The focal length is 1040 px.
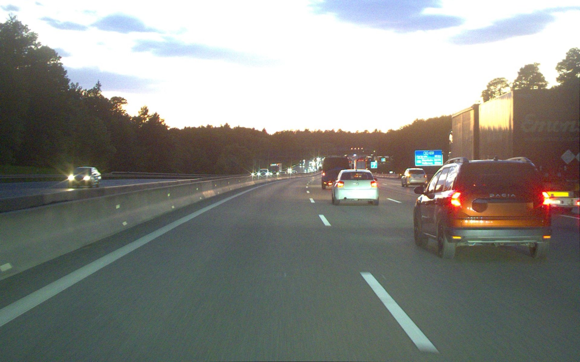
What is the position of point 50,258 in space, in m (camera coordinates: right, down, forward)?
(-3.62, 1.23, 15.81)

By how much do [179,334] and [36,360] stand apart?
1.62 meters

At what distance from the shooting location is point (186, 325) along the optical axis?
987 centimetres

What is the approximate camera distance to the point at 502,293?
12.5 meters

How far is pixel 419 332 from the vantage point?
9.61 metres

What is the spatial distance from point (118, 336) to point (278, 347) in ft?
4.95

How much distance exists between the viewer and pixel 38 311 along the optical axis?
10.8 m

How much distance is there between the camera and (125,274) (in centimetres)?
1456

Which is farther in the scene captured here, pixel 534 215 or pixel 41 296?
pixel 534 215

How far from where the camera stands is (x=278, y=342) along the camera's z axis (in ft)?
29.5

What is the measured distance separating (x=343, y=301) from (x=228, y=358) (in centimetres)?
378

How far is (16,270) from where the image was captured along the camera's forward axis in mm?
13735

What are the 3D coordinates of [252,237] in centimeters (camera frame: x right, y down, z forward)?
(-76, 128, 2205)

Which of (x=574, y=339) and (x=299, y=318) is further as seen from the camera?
(x=299, y=318)

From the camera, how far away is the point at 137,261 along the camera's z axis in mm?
16482

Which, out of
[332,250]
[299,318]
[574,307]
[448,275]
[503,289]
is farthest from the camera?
[332,250]

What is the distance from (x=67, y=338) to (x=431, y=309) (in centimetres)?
402

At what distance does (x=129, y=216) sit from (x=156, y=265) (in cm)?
869

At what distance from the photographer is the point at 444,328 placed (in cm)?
993

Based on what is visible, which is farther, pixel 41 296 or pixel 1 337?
pixel 41 296

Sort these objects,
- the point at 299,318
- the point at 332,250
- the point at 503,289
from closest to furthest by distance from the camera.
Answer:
the point at 299,318, the point at 503,289, the point at 332,250

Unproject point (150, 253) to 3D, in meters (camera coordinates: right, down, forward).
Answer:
(-2.37, 1.31, 17.87)

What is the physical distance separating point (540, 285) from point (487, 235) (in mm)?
1578
